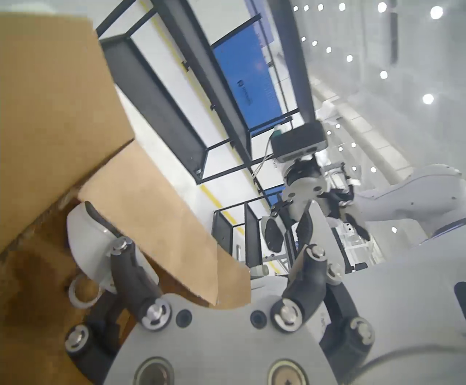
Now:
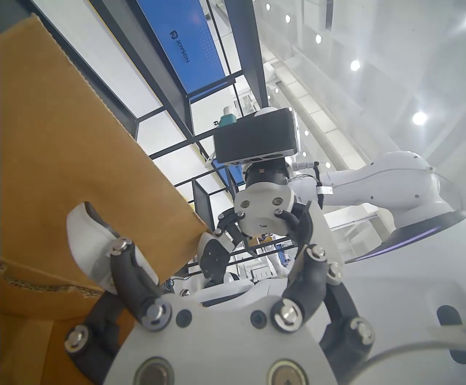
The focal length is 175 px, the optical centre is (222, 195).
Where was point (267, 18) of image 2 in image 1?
[327, 59]
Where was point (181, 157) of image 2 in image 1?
[237, 185]
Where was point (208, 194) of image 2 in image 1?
[257, 219]
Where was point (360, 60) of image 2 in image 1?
[432, 93]
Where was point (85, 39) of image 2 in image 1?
[173, 89]
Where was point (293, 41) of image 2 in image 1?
[356, 79]
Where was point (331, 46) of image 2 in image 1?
[398, 81]
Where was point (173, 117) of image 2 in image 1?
[235, 147]
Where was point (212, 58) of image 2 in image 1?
[272, 99]
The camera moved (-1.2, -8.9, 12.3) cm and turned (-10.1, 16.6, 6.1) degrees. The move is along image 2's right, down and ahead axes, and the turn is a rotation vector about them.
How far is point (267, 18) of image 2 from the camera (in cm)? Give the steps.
Same point in image 1: (327, 59)
Lens distortion: too large to triangulate
Depth by eye ≈ 423.7 cm
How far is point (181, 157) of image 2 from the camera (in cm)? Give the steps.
Same point in image 1: (237, 185)
Lens distortion: small
Corrected for the turn = (237, 185) rotated by (10.1, -16.6, -6.1) degrees = (182, 154)
Shift in y = 154 - 157 = -3 px, too small to triangulate
Depth by eye ≈ 265.6 cm
